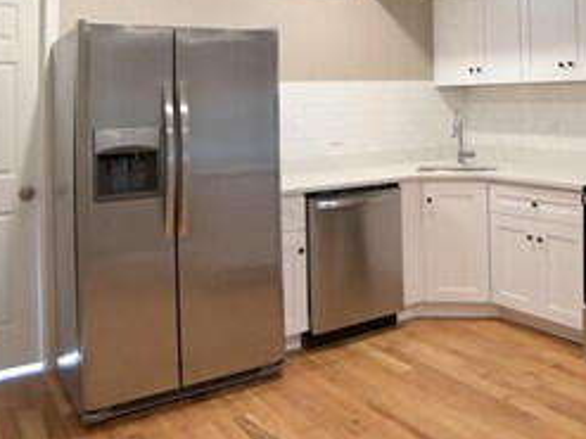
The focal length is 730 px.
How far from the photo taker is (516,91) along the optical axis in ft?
15.7

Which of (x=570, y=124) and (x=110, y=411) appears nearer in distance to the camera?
(x=110, y=411)

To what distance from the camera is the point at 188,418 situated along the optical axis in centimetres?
342

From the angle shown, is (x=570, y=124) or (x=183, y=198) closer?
(x=183, y=198)

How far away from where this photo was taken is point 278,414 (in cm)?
335

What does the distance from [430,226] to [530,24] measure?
1372mm

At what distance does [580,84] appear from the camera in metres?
4.26

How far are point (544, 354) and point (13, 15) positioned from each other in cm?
327

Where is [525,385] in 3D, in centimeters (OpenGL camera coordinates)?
(112, -80, -333)

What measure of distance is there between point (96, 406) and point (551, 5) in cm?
317

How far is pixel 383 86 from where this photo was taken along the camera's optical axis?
500 cm

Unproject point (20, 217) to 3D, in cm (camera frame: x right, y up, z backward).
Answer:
(-137, 1, -424)

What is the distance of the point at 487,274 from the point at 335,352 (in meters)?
1.04

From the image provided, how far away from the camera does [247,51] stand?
3602 mm

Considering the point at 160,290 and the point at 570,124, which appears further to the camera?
the point at 570,124

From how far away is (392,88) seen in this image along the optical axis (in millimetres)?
5034

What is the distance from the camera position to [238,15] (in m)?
4.55

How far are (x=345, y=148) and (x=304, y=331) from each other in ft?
4.46

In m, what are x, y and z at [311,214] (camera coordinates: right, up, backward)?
(0.13, 0.03, -4.08)

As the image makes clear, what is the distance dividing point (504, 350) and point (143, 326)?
185cm

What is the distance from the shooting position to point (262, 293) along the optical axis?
147 inches
